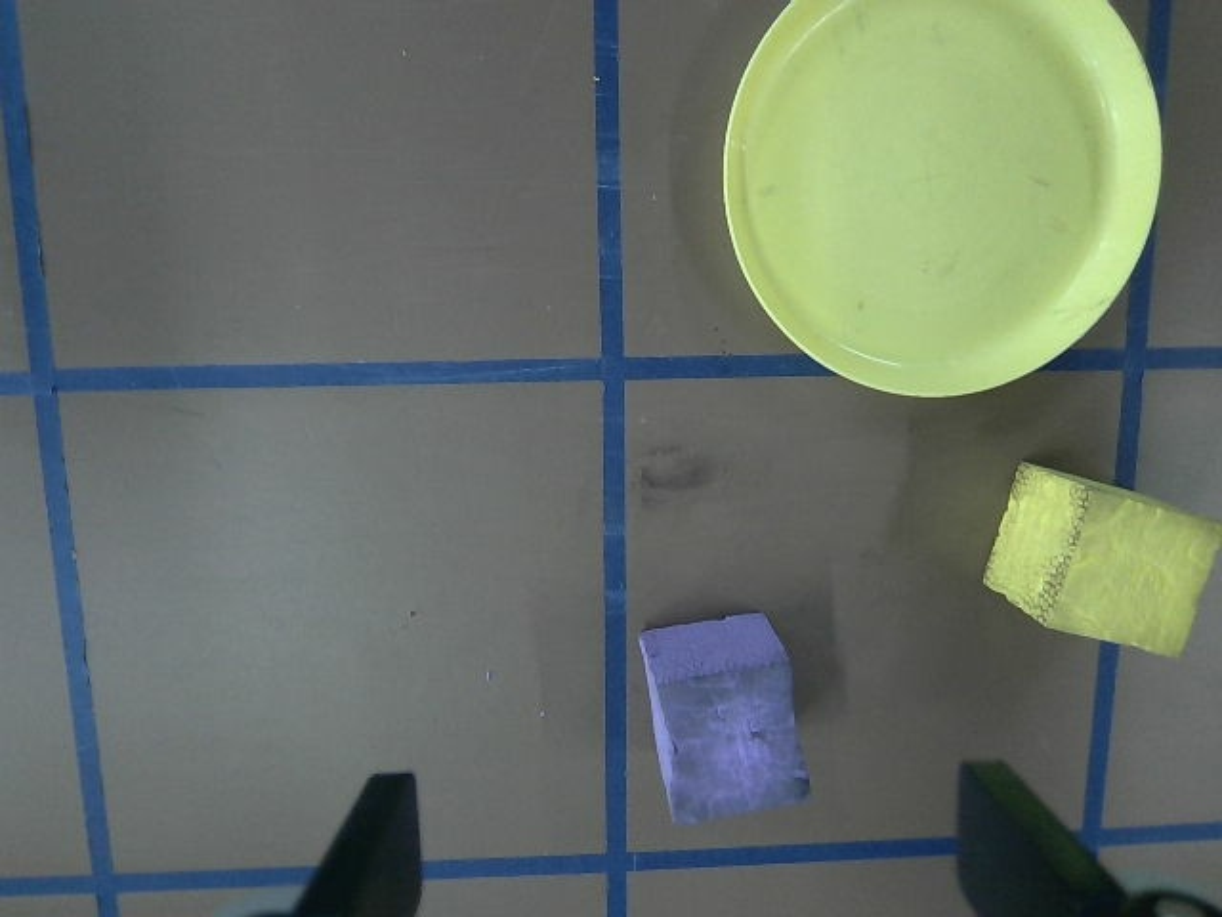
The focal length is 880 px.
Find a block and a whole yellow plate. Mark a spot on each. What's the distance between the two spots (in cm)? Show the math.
Block: at (718, 677), depth ≈ 35.1 cm
Whole yellow plate: at (944, 161), depth ≈ 37.5 cm
Difference in the image plane ≈ 23.5 cm
Depth difference = 37.5 − 35.1 = 2.4 cm
Straight-line distance = √(difference in the image plane² + depth difference²) = √(23.5² + 2.4²) = 23.6 cm
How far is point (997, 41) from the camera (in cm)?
36.6
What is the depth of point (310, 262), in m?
0.37
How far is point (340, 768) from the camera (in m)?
0.41
